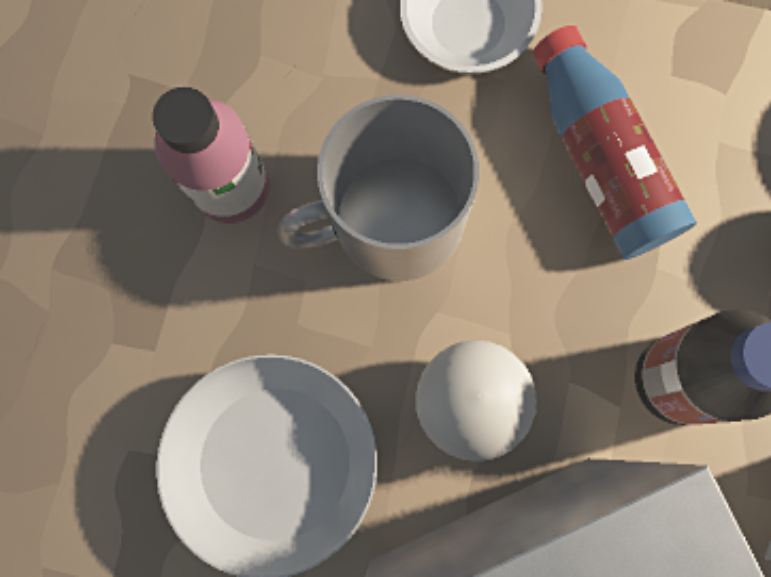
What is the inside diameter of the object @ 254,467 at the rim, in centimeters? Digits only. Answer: 11.9
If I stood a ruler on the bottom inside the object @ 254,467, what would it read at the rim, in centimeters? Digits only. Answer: 2.5
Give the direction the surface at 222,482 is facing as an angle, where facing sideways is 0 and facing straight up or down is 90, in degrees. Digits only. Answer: 90
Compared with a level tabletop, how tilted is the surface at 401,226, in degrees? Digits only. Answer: 0
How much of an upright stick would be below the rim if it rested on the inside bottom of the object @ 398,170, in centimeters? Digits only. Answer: 7.8
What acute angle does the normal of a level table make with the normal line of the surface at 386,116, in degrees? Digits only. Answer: 89
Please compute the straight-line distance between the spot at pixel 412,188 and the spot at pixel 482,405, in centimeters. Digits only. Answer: 15.7
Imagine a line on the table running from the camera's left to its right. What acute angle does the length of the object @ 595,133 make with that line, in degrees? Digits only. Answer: 66
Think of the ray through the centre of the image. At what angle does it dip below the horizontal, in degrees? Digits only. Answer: 78
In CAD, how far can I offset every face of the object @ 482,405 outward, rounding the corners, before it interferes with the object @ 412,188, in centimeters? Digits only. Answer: 4.9
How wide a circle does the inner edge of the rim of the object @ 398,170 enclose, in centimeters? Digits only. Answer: 7.9
